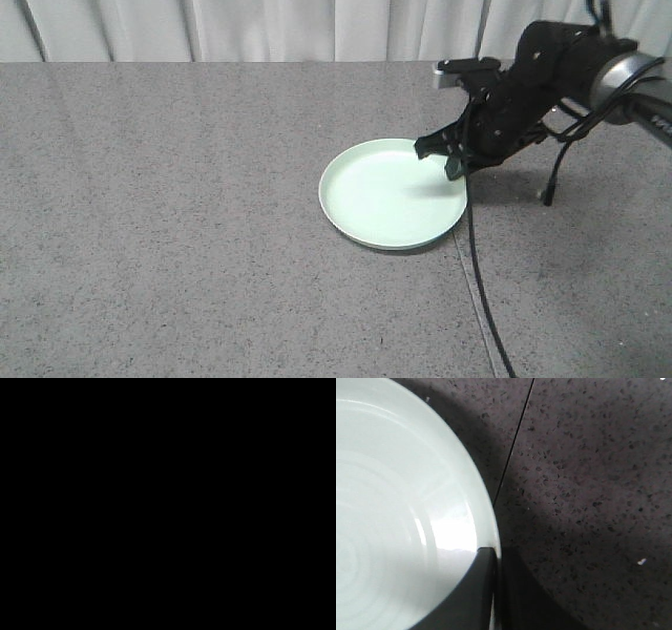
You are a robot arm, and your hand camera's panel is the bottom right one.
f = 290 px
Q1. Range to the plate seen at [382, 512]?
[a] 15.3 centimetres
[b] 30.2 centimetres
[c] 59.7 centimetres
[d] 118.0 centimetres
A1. a

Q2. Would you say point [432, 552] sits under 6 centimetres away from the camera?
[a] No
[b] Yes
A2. a

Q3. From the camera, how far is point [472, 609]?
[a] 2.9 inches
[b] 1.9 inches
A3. a

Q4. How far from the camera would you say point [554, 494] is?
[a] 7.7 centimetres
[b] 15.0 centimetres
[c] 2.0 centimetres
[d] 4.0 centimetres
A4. b

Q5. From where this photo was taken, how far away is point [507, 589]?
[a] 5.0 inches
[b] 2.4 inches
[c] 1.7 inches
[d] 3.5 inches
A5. d

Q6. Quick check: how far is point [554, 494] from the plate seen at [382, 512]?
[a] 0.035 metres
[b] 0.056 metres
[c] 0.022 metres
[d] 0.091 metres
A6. d

